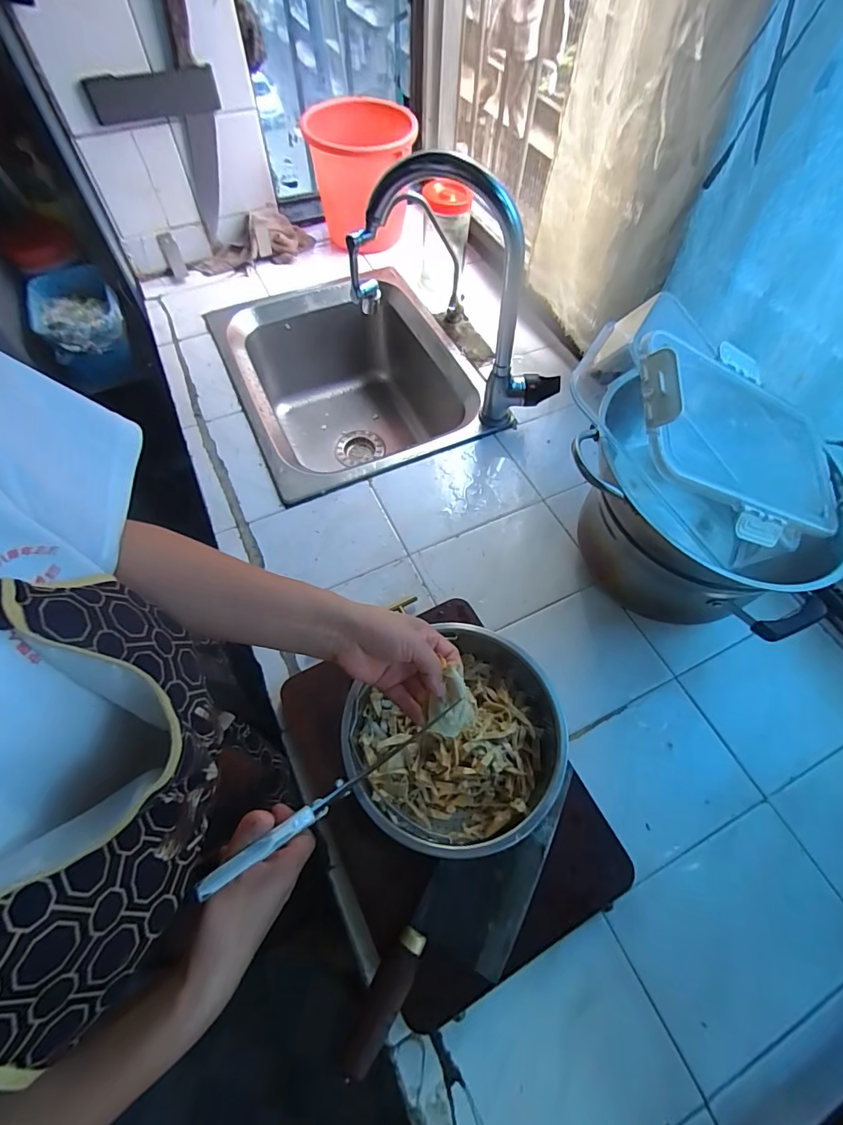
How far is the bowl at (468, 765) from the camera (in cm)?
48.0
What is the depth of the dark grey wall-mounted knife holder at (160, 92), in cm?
75.0
